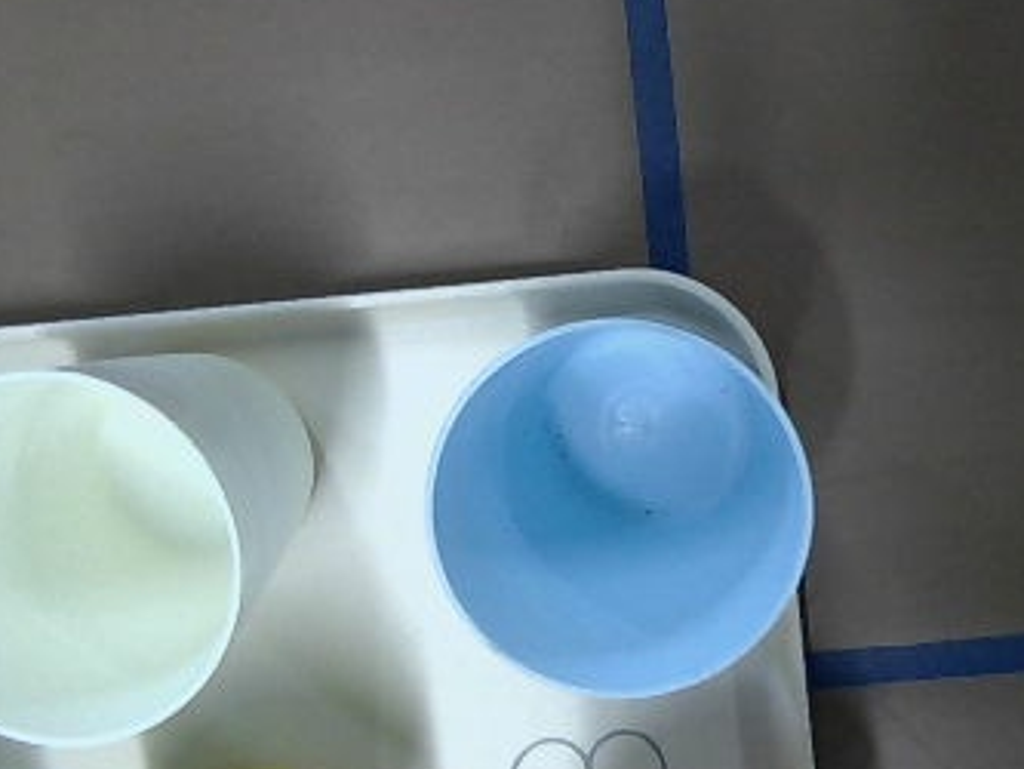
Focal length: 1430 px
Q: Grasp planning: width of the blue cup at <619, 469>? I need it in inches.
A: It measures about 3.0 inches.
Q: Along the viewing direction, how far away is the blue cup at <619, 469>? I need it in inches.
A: Looks like 14.4 inches.
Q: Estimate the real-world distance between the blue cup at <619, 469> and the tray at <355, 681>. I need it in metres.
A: About 0.090 metres apart.
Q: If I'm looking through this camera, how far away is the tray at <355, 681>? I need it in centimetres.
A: The camera is 37.4 centimetres from the tray at <355, 681>.
